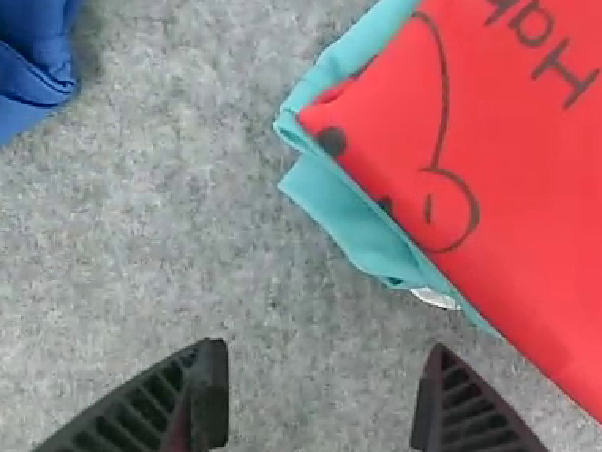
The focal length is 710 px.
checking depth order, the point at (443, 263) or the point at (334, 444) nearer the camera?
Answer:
the point at (443, 263)
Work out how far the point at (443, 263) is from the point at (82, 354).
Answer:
13.1 cm
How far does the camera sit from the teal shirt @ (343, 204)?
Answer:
22.2 cm
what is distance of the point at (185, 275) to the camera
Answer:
25.3 cm
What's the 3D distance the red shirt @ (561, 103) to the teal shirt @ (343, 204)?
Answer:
7.4 cm
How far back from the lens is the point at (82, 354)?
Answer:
25.0 cm
